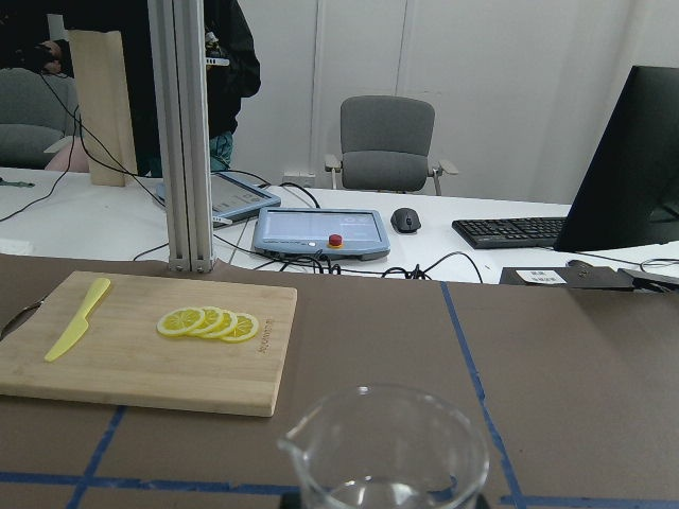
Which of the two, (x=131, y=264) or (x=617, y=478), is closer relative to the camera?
(x=617, y=478)

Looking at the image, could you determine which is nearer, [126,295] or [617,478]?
[617,478]

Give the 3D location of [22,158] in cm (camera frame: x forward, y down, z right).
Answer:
(219.8, -42.4, -142.9)

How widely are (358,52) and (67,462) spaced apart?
231.7 centimetres

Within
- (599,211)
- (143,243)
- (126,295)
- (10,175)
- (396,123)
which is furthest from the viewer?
(396,123)

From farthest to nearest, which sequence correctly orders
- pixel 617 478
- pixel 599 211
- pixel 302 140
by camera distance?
pixel 302 140, pixel 599 211, pixel 617 478

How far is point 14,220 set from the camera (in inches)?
44.46

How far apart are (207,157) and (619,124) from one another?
0.609 metres

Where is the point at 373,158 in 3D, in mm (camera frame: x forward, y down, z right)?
(2261, -435, 153)

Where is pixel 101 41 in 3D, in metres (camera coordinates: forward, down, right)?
(1.198, -0.517, -0.586)

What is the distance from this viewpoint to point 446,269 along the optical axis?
1059 millimetres

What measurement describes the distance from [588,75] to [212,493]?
8.909 ft

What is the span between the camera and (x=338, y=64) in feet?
7.996

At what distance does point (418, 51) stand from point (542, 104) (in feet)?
2.356

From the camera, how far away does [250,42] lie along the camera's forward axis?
1.631 metres

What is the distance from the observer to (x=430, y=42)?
2409 mm

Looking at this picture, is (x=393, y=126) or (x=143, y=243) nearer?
(x=143, y=243)

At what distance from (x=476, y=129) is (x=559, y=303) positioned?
2.024 metres

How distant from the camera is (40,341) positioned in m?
0.573

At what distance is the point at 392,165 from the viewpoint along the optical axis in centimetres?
225.4

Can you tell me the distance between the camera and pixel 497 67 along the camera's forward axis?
247.4cm

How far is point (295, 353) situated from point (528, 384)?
0.288 metres

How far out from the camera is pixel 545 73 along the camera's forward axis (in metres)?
2.491
